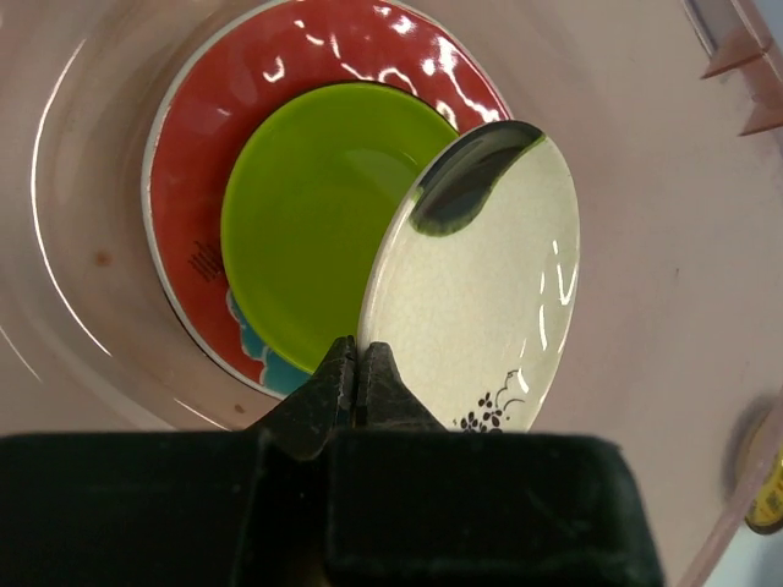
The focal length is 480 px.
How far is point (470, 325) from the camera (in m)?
0.192
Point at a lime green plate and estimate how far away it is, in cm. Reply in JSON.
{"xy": [324, 171], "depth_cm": 25.1}
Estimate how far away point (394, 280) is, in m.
0.156
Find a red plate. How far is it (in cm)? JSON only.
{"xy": [286, 49], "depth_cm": 22.7}
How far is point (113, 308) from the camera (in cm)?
24.7
